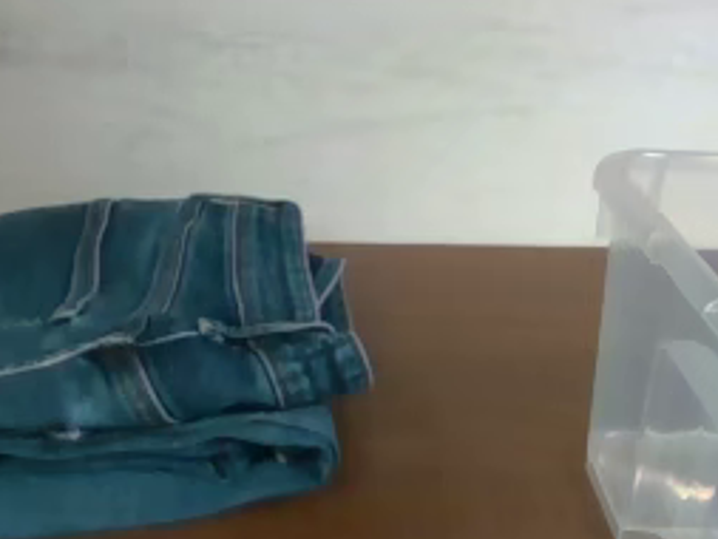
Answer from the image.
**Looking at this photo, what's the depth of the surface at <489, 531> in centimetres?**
37.4

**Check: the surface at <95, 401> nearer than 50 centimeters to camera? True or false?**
true

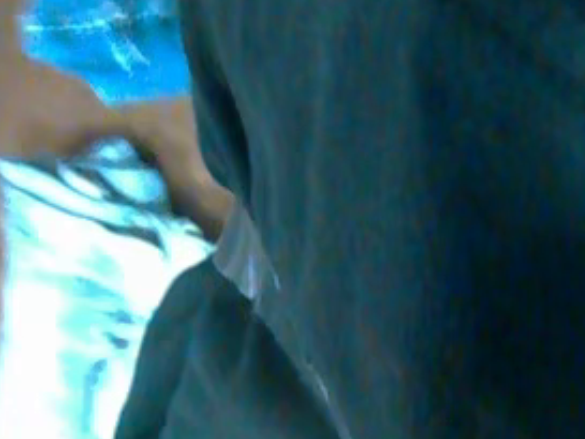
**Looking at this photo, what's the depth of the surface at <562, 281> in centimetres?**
7.7

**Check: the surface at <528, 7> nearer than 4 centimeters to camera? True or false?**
false

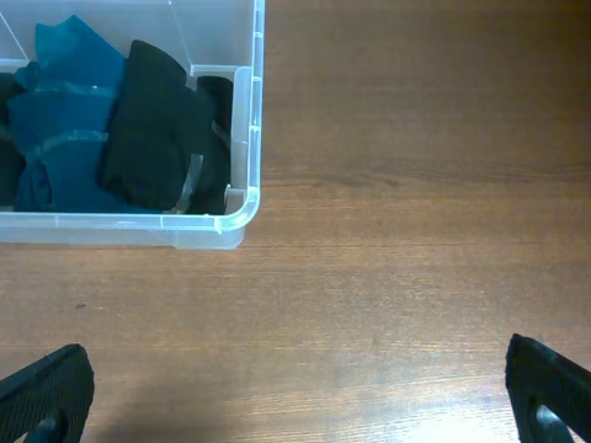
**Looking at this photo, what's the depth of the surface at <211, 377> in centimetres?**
39.2

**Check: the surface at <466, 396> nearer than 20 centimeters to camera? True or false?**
false

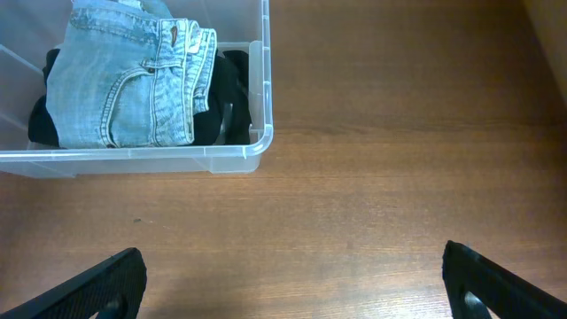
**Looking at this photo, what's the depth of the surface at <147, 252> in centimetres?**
39.8

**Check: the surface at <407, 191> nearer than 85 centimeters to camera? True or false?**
true

